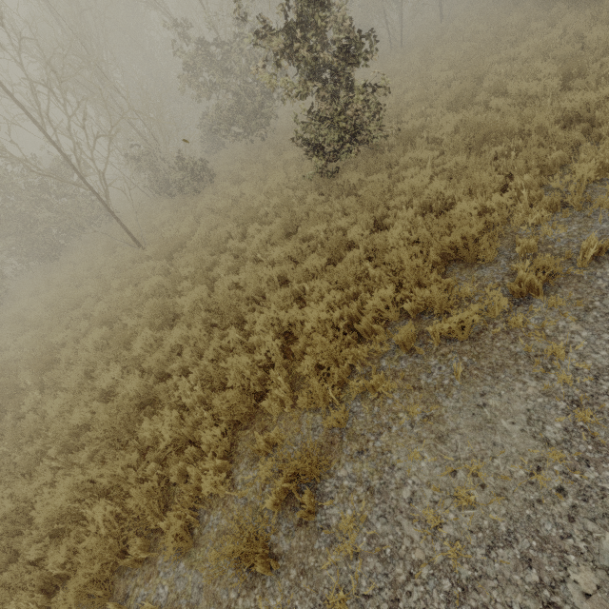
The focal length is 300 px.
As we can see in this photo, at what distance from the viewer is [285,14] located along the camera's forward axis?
611 cm

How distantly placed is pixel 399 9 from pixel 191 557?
33732 millimetres

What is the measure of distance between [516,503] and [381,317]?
8.83 feet

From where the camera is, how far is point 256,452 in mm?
4020

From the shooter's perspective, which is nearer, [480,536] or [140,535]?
[480,536]

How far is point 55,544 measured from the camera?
177 inches

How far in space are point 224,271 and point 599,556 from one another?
780 cm

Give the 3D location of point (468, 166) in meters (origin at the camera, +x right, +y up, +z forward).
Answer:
(3.53, 2.96, 6.55)

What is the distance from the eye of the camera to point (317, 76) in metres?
7.08

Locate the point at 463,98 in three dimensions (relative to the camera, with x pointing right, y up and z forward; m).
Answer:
(4.73, 6.12, 9.04)

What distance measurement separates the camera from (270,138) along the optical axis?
16.0m

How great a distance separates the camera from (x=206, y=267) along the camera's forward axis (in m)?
8.67

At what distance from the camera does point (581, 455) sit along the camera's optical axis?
8.98 feet

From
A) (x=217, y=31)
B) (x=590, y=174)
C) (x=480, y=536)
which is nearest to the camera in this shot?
(x=480, y=536)

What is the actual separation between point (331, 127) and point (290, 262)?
3.68 meters

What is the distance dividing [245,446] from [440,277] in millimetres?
3787

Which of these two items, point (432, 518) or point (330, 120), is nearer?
point (432, 518)

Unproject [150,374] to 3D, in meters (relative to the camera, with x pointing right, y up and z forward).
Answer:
(-3.30, -1.50, 6.53)

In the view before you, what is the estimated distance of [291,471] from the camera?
3.21 m

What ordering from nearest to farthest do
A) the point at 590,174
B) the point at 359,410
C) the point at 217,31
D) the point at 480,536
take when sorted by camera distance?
the point at 480,536, the point at 359,410, the point at 590,174, the point at 217,31

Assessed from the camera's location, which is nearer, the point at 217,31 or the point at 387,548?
the point at 387,548

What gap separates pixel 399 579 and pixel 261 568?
51.9 inches

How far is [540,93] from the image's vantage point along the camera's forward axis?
7.45 metres
